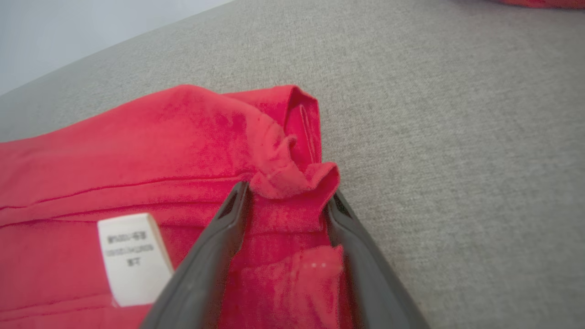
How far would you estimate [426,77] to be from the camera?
0.118 meters

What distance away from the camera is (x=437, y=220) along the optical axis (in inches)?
3.35

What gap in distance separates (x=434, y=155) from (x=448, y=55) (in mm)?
72

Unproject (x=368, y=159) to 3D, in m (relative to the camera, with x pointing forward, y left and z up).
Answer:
(0.103, -0.035, 0.010)

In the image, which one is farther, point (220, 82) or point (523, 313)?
point (220, 82)

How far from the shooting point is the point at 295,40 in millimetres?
165

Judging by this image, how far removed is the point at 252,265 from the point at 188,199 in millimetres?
45

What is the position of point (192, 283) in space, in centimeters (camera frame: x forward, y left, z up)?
(6.2, 2.8, -2.8)

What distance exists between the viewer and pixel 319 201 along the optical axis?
3.60 inches

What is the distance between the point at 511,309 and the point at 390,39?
152 mm

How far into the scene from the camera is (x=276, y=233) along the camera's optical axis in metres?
0.093

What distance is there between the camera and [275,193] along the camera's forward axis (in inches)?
3.70

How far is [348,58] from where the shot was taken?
5.51 inches

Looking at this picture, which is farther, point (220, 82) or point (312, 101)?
point (220, 82)

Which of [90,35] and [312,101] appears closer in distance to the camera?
[312,101]

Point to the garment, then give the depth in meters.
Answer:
(159,151), 0.121 meters

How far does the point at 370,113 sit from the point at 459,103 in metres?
0.042

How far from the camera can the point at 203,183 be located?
10.9cm
